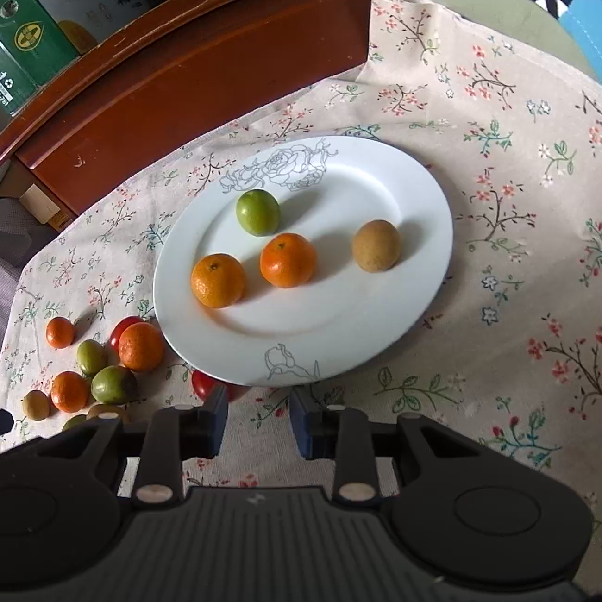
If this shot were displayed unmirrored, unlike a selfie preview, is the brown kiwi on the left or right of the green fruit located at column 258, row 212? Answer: Right.
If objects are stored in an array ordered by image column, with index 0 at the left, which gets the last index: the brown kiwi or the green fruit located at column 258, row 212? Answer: The brown kiwi.
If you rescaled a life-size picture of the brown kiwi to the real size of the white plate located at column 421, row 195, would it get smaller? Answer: No.
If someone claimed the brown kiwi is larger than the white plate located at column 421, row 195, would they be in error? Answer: Yes.
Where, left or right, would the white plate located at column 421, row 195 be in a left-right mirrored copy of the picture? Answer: Left.
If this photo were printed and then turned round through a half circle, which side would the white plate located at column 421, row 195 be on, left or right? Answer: Left.
